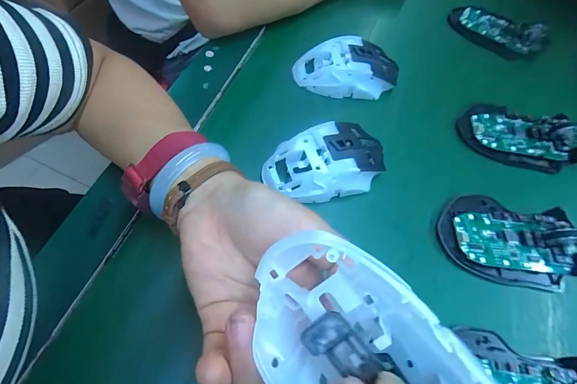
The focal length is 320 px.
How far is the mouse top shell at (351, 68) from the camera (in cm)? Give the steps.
Edge pixels: (292, 66), (398, 71)
Physical span ≈ 11.9 cm
Span in the image = √((398 − 292)² + (71 − 66)²) = 106 px
Distance = focal length × physical span ÷ span in the image = 320 × 11.9 ÷ 106 = 35.9 cm
